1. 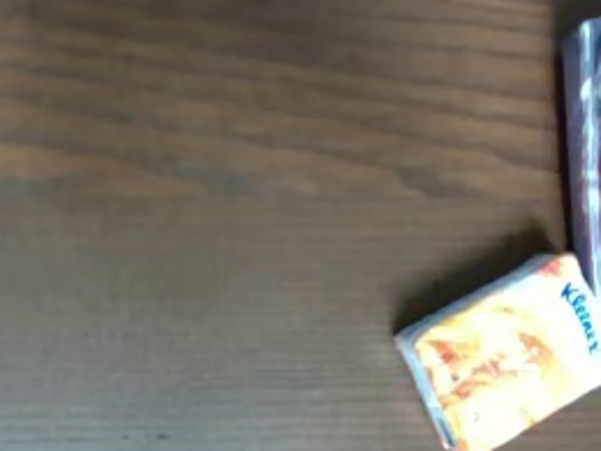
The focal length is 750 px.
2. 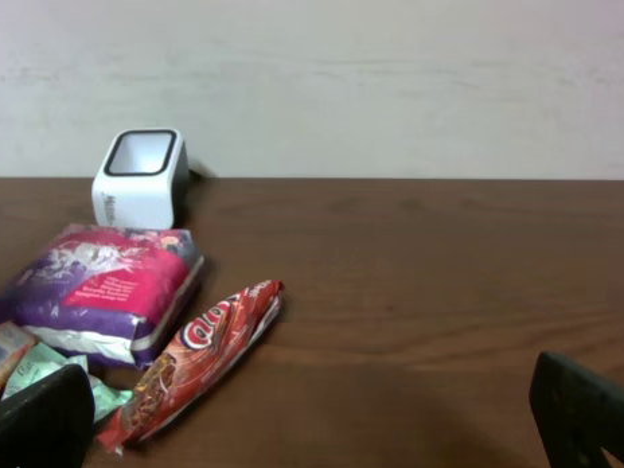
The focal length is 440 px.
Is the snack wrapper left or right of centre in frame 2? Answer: left
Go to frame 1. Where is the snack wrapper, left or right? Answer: right
